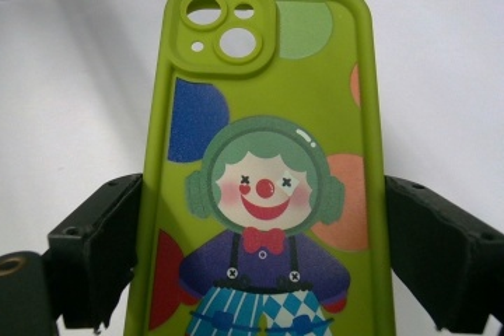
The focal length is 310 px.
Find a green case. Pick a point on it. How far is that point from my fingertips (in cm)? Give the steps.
Where the fingertips would meet: at (253, 185), depth: about 11.2 cm
Green case: at (263, 242), depth: about 7.9 cm
Ahead = object depth - fingertip depth = 7.9 - 11.2 = -3.3 cm
Right of the fingertips: about 0.0 cm
Down from the fingertips: about 1.3 cm
Straight-line distance = sqrt(ahead^2 + right^2 + down^2) = sqrt((-3.3)^2 + 0.0^2 + 1.3^2) = 3.5 cm
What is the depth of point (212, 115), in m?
0.09
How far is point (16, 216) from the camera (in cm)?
18.7
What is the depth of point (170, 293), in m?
0.08
